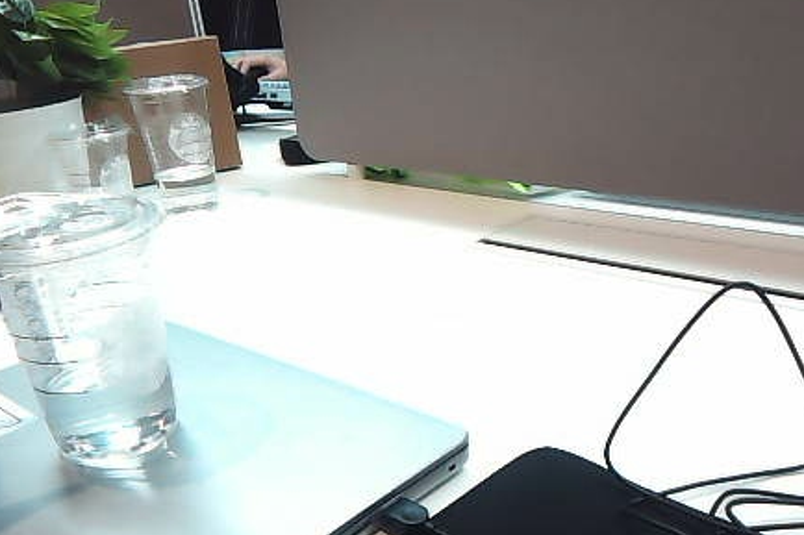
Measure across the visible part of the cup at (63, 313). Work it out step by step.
Actual span ≈ 13.9 cm
Opposite edges: (55, 195), (75, 461)
Span in pixels = √((75 - 55)² + (461 - 195)²) = 267 px
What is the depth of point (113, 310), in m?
0.404
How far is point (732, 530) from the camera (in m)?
0.373
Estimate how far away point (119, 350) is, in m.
0.416
